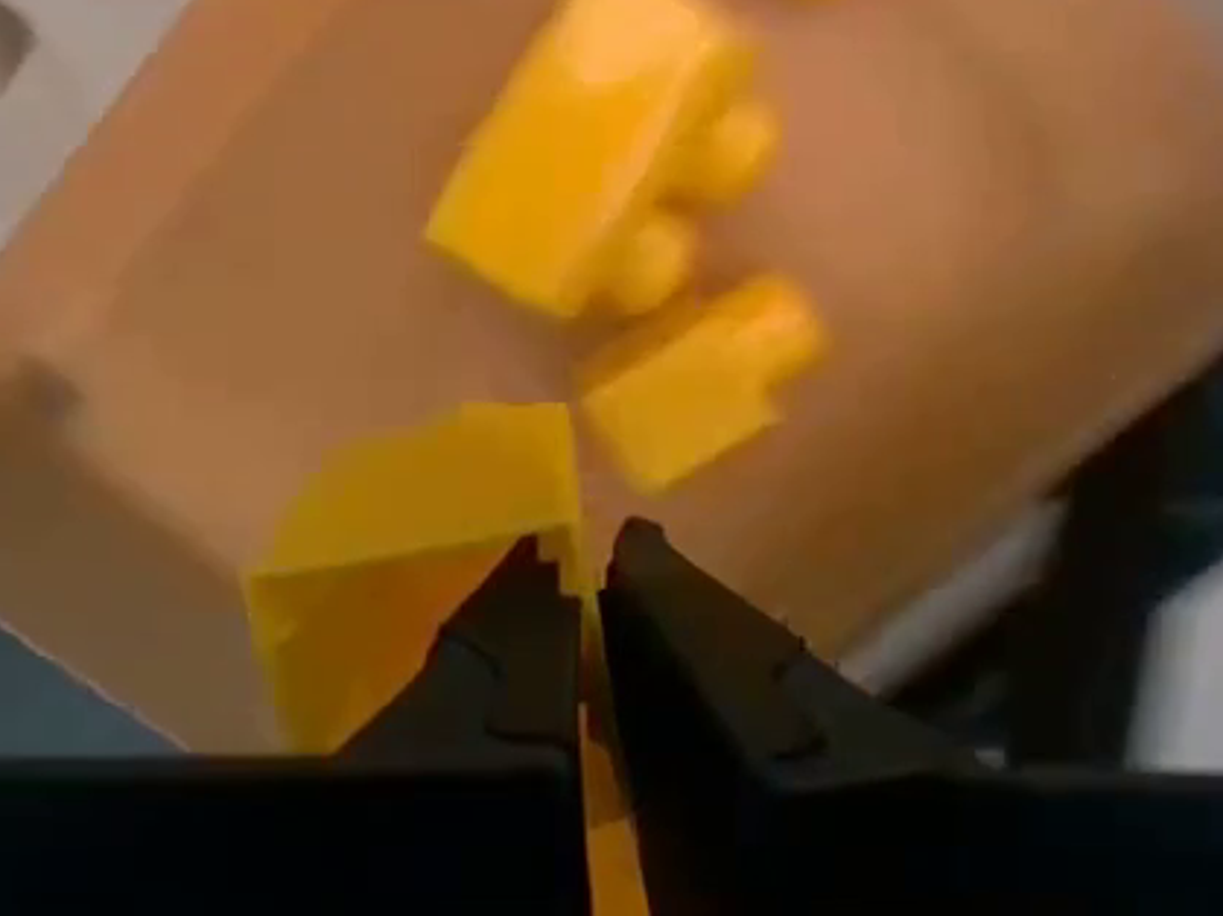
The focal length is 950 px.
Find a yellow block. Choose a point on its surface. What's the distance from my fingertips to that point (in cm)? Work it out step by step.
Where the fingertips would meet: at (597, 557), depth ≈ 10.9 cm
Yellow block: at (620, 138), depth ≈ 18.0 cm
Forward = object depth - fingertip depth = 18.0 - 10.9 = 7.1 cm
Right of the fingertips ≈ 1.1 cm
Down from the fingertips ≈ -6.8 cm
Straight-line distance = √(forward² + right² + down²) = √(7.1² + 1.1² + (-6.8)²) = 9.9 cm
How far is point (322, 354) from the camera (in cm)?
26.0
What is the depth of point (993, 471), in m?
0.27
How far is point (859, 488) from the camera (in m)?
0.27
